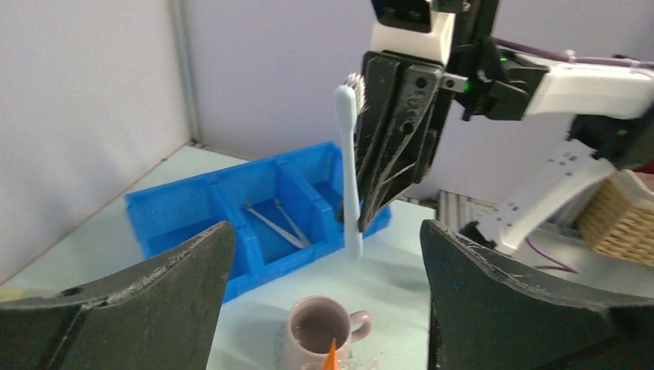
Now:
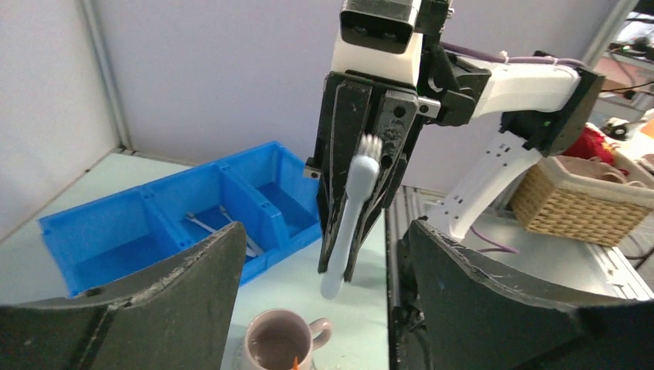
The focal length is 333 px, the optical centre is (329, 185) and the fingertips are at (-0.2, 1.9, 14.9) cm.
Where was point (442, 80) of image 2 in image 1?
[493, 72]
